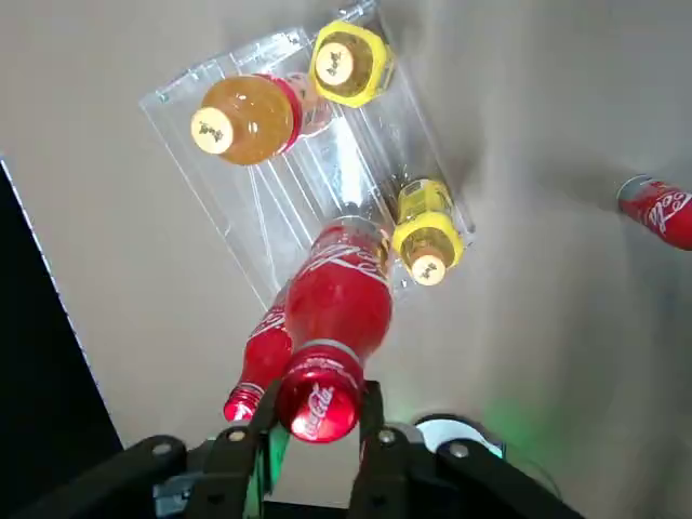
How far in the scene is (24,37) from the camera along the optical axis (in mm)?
558

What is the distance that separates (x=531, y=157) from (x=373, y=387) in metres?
0.468

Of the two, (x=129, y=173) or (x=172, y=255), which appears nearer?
(x=129, y=173)

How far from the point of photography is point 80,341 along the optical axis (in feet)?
2.566

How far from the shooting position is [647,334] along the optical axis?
587mm

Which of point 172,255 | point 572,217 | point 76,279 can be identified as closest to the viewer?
point 572,217

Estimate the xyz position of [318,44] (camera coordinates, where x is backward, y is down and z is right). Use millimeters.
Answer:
(-344, -182, -24)

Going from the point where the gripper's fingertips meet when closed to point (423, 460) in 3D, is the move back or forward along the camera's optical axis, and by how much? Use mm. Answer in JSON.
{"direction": "back", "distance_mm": 49}

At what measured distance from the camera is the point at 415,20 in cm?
47.6

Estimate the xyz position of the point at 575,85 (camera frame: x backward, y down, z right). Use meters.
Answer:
(-0.476, -0.206, 0.261)

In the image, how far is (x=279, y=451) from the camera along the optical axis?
5.18 inches

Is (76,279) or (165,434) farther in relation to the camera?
(165,434)

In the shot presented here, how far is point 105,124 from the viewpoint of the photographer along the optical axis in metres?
0.592

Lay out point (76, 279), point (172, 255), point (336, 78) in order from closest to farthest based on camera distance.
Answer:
point (336, 78) < point (172, 255) < point (76, 279)

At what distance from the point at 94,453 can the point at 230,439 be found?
3.151 feet

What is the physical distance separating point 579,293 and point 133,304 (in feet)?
2.322

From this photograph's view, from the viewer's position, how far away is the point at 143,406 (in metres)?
0.829

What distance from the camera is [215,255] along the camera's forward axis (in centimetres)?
65.4

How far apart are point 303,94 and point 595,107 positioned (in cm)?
35.0

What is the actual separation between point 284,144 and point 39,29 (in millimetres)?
476

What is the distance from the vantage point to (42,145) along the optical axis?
622mm

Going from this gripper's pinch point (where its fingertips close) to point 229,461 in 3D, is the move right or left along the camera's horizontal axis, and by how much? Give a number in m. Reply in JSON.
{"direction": "left", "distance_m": 0.019}

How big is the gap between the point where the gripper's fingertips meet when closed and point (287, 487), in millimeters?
815

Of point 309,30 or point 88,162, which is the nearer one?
point 309,30

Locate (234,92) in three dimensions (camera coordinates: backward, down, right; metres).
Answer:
(-0.293, -0.122, -0.080)

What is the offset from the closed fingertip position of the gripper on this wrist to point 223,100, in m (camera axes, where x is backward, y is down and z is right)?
(-0.133, -0.165, -0.078)

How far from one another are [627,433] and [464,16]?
66.1 centimetres
